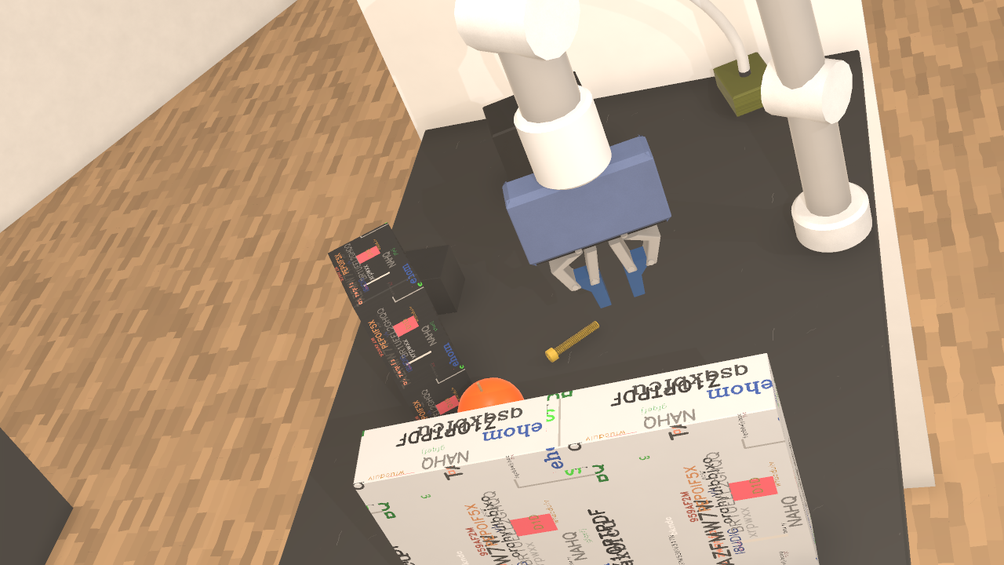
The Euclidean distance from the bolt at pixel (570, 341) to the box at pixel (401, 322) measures 17 centimeters.
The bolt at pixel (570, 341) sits 112 centimeters from the camera.
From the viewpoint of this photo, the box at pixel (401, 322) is 104 centimeters away.
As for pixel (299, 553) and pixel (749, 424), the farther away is pixel (299, 553).
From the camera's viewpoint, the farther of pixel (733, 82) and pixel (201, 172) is pixel (201, 172).
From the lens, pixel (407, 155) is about 299 centimeters away.
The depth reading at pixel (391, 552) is 102 centimeters.
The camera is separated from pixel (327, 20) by 371 centimeters.
